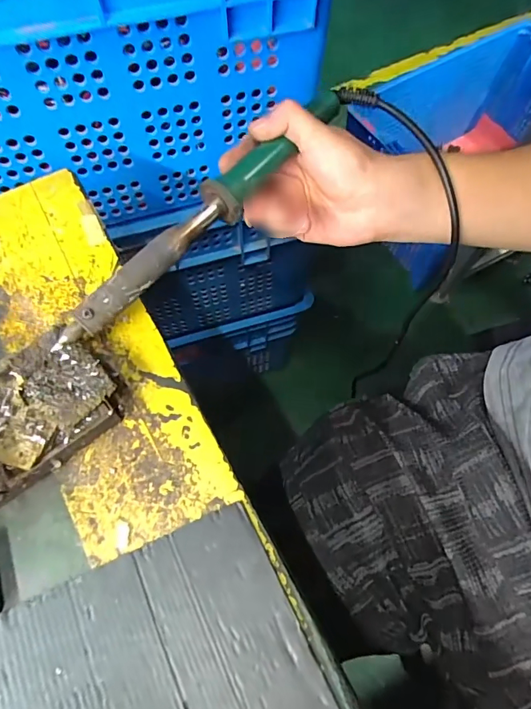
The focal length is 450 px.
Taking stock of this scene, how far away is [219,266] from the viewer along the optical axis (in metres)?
0.64

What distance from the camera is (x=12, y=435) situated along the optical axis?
10.08 inches

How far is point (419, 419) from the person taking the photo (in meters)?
0.37

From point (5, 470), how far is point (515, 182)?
0.39 m

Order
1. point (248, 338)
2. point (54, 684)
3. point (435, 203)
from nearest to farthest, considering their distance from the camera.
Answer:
point (54, 684) < point (435, 203) < point (248, 338)

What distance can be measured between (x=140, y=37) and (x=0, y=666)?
0.42 metres

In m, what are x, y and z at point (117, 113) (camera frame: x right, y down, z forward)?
(-0.131, -0.213, 0.397)

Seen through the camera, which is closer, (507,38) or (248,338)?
(248,338)

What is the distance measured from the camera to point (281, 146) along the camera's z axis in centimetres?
31.7

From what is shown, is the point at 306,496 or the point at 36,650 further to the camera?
the point at 306,496

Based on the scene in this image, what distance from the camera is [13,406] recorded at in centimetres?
26.4

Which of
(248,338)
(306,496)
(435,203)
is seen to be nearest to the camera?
(435,203)

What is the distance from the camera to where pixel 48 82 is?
0.36 m

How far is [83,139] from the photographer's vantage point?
409mm

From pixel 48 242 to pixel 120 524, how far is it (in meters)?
0.21

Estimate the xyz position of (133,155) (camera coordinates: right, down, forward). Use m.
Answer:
(-0.129, -0.195, 0.440)

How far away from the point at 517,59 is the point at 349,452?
4.115 feet

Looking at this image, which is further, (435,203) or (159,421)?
(435,203)

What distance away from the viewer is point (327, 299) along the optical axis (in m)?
1.02

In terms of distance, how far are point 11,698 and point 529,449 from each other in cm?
36.3

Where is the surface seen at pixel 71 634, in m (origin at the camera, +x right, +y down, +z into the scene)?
(-0.098, 0.142, 0.227)

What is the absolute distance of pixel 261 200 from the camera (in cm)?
32.5

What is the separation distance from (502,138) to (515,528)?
53.85 inches
